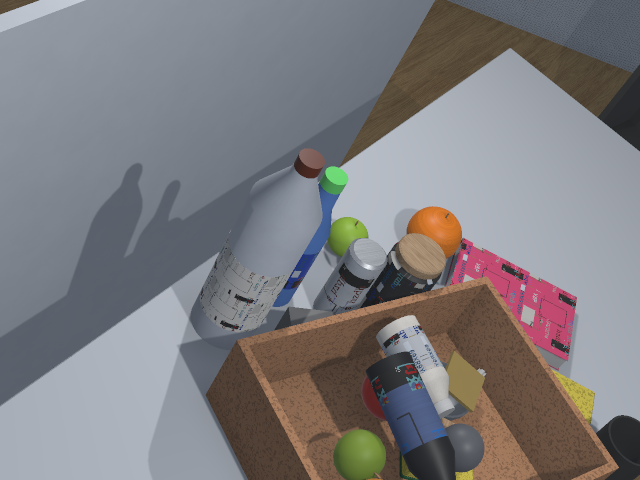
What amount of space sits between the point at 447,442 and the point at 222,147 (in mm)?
732

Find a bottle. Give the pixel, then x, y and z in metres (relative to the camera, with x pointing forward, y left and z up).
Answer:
(422, 357), at (1.230, -0.123, -0.141)

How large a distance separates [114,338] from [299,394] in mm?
240

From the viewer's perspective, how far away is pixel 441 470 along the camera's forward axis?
3.755 feet

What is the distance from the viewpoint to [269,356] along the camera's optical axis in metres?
1.214

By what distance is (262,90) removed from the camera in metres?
1.663

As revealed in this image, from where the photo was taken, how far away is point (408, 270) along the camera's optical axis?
1.313 meters

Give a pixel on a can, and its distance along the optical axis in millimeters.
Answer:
(352, 277), 1311 millimeters

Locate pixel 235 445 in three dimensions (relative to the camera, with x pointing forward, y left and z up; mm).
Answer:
(1200, 99, -241)

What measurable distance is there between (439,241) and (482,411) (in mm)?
255

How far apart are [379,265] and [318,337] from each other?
0.130 meters

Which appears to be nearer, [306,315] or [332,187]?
[332,187]

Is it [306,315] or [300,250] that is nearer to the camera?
[300,250]

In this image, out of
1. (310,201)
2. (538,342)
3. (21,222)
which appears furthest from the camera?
(538,342)

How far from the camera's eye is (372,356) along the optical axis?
1.377 meters

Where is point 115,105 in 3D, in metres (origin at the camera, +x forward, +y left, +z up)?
(1.284, 0.256, 0.168)

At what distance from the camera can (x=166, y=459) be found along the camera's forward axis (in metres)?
1.165

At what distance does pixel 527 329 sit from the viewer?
58.69 inches

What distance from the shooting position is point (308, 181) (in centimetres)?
111.2
